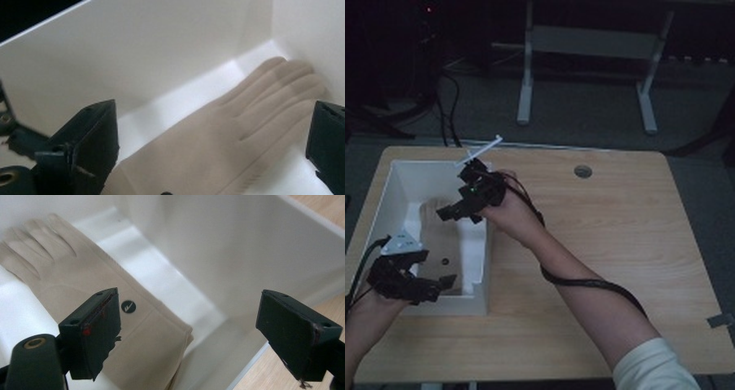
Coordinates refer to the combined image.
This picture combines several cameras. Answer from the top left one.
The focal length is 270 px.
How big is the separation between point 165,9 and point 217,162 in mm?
132

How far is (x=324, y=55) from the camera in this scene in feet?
0.715

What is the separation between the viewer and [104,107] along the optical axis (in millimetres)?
87

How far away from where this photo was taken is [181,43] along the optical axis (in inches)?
10.05

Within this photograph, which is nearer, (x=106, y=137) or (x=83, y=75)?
(x=106, y=137)

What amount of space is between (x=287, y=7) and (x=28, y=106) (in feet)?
0.810

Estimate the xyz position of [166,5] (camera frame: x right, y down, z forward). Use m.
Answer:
(-0.005, -0.075, 0.219)

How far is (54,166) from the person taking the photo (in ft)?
0.207

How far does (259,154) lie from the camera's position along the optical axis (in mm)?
202

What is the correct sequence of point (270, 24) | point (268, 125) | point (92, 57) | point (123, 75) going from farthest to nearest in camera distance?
point (270, 24)
point (123, 75)
point (92, 57)
point (268, 125)

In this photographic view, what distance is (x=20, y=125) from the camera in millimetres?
157

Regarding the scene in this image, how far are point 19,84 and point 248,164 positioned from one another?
0.636ft

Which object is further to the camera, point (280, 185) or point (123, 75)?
point (123, 75)

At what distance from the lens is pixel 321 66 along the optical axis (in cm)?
23.0

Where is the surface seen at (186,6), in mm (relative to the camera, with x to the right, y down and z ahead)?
(12, -77, 227)

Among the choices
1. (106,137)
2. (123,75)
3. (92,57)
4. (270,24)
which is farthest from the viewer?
(270,24)

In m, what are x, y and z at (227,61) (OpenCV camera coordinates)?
(0.062, -0.040, 0.298)

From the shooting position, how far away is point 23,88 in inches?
8.89

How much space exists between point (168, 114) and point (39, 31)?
143 millimetres

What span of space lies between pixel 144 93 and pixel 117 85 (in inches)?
1.34

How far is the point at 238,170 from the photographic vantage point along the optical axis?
20.4 cm

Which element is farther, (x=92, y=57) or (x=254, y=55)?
(x=254, y=55)

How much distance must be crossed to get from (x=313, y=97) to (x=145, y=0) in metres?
0.156
